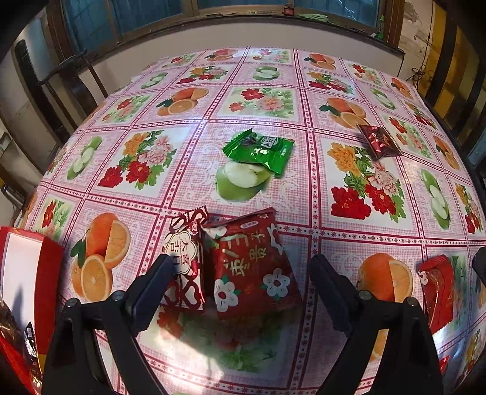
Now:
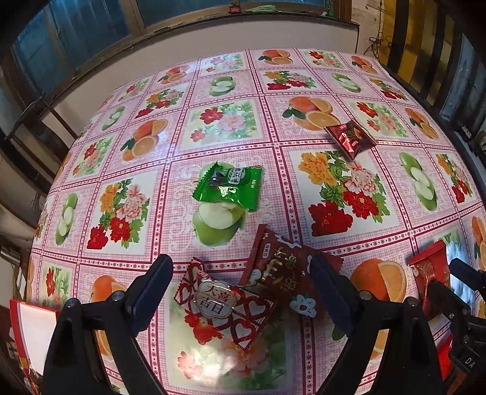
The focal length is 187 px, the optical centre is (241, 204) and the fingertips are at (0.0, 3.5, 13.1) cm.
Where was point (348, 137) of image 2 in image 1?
[377, 138]
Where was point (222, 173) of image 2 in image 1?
[255, 138]
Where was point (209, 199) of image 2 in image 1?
[238, 157]
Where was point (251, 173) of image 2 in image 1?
[283, 143]
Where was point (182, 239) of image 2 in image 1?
[200, 189]
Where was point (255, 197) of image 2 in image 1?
[283, 165]
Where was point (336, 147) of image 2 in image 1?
[364, 146]
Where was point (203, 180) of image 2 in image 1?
[236, 140]
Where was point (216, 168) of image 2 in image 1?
[250, 133]
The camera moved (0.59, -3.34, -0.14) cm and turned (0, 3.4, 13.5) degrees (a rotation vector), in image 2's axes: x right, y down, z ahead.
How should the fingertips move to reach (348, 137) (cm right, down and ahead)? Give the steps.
Match in image 1: (377, 138)
Lens distortion: too large to triangulate
Depth: about 16.7 cm
Right of the camera: about 11.3 cm
Down from the camera: about -7.2 cm
From the fingertips = (right, down, depth) - fingertips = (11.3, -7.2, 16.7) - (0.0, 3.5, 13.1) = (11.3, -10.7, 3.6) cm
Between the fingers? no
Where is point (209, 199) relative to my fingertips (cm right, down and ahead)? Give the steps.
Match in image 1: (238, 157)
Lens distortion: small
With the camera's turn undone = (238, 157) rotated by (0, -3.4, -13.5) degrees = (216, 160)
Disparity in y = 160 - 199 = -39 px
Pixels from centre = 160 - 204 = -44 px
Depth = (focal length * move down - pixels from centre * move ahead) / disparity = (187 * (-3.34) - (-44) * (-0.14)) / (-39) = (-624.58 - 6.16) / (-39) = -630.74 / (-39) = 16.2 cm
Right of the camera = (x - centre x) * depth / focal length = (209 - 241) * 16.2 / 187 = -2.8 cm
Down from the camera = (y - centre y) * depth / focal length = (199 - 204) * 16.2 / 187 = -0.4 cm
From the fingertips = (right, down, depth) - fingertips = (-2.8, -0.4, 16.2) - (0.0, 3.5, 13.1) = (-2.8, -3.9, 3.1) cm
Between the fingers? no
